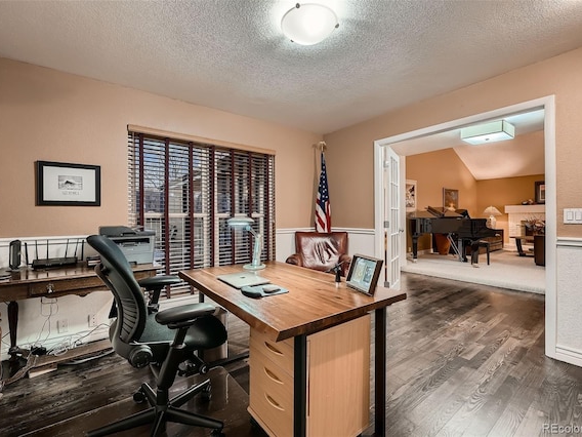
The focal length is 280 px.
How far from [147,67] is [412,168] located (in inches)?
253

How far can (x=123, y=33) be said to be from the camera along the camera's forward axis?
196cm

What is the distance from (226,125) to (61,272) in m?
2.30

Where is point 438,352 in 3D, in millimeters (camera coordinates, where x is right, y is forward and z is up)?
(1230, 2441, -1124)

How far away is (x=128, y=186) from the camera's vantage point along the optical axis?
9.26ft

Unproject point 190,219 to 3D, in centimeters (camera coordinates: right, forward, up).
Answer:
(-117, 325, -1)

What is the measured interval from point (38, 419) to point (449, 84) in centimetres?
409

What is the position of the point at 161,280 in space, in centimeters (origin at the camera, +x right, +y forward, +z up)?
(-86, 184, -41)

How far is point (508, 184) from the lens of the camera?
9.40m

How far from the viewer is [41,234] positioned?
7.76 ft

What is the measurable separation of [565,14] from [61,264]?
13.2ft

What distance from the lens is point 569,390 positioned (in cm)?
195

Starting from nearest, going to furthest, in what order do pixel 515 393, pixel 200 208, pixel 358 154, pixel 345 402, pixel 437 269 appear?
pixel 345 402 → pixel 515 393 → pixel 200 208 → pixel 358 154 → pixel 437 269

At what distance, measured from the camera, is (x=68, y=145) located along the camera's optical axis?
2485 mm

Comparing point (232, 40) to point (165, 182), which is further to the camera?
point (165, 182)

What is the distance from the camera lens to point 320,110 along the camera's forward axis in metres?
3.47

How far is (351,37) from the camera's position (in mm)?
2049

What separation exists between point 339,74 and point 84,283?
271 centimetres

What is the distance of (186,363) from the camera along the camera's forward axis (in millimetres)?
2166

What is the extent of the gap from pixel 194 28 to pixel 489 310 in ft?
13.7

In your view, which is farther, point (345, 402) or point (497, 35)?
point (497, 35)

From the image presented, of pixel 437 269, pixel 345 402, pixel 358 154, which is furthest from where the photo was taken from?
pixel 437 269

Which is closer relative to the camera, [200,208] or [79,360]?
[79,360]
